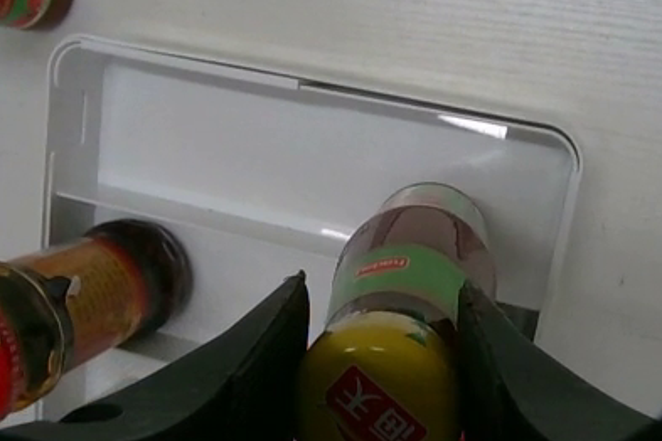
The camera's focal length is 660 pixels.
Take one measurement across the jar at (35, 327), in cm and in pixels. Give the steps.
Real size ≈ 5.6 cm
Edge pixels: (15, 260), (53, 385)
Apparent size = √((53 − 15)² + (385 − 260)²) = 131 px
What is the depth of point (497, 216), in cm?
33.0
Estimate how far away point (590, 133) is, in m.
0.32
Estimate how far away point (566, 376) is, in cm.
8.9
